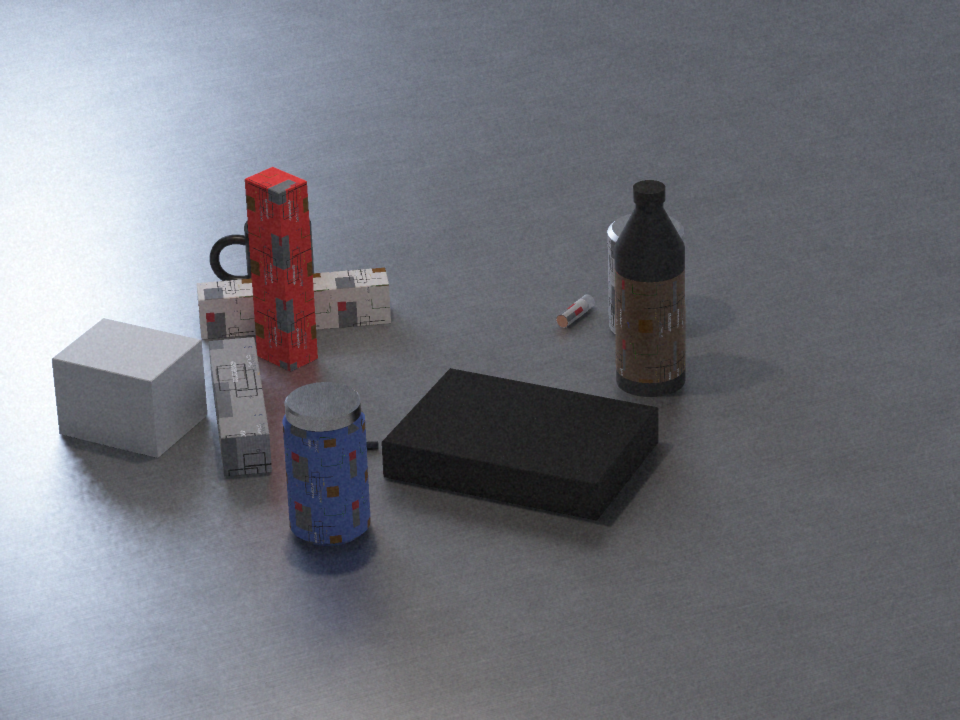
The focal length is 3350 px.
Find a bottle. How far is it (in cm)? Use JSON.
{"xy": [649, 298], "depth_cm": 311.7}
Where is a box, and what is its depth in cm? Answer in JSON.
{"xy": [331, 302], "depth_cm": 329.5}
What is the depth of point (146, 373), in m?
3.069
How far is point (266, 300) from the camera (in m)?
3.218
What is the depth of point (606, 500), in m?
2.986
